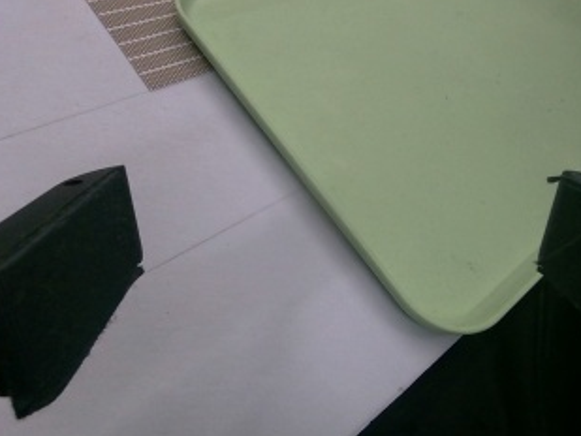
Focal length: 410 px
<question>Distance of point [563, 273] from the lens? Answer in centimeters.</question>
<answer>7.7 cm</answer>
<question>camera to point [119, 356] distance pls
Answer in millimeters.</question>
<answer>164 mm</answer>
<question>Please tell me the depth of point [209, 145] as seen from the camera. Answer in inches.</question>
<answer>8.6 in</answer>
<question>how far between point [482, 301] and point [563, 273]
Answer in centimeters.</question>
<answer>13.6 cm</answer>
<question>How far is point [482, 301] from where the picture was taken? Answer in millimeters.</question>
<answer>202 mm</answer>
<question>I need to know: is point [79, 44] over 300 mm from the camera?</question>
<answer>no</answer>
